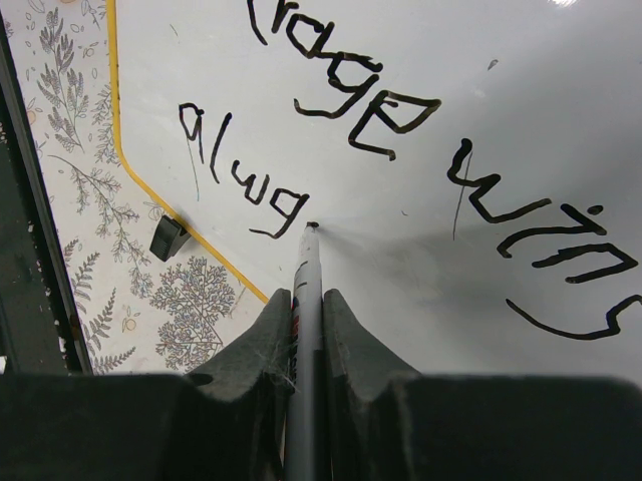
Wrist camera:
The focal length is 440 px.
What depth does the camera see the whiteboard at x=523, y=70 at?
111 millimetres

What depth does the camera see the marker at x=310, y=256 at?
163 millimetres

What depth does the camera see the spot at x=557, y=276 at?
136 millimetres

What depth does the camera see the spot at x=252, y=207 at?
214 millimetres

